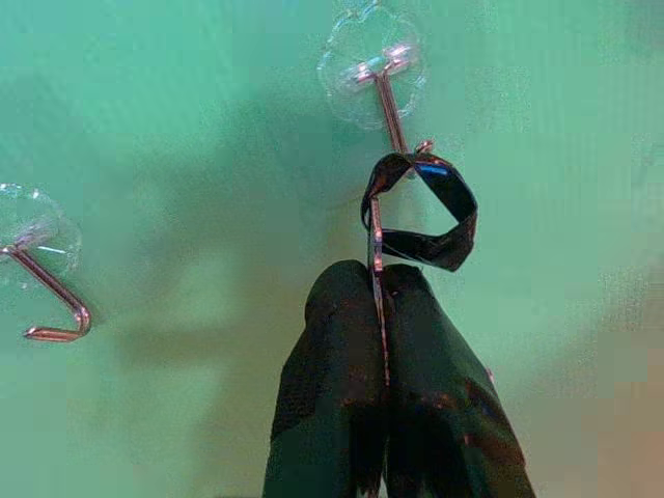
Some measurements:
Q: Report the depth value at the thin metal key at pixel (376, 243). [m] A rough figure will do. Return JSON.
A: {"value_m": 0.11}
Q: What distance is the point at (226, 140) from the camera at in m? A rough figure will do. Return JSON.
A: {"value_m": 0.10}
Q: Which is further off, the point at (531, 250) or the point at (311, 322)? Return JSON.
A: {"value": "point at (531, 250)"}
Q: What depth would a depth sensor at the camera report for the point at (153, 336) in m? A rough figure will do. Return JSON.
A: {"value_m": 0.12}
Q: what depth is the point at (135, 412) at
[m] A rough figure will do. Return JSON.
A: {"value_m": 0.14}
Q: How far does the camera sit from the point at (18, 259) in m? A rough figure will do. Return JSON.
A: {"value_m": 0.10}
